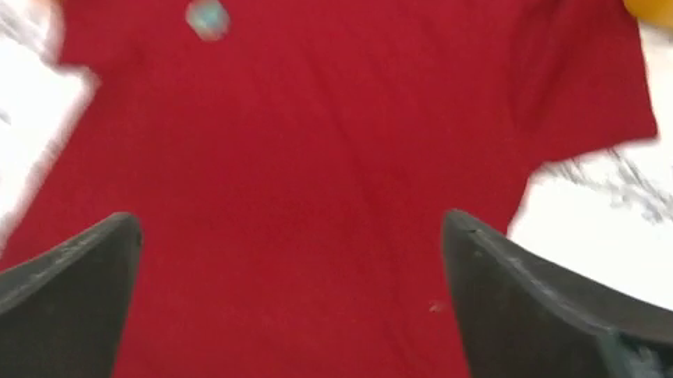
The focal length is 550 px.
- the brooch width: 0.043 m
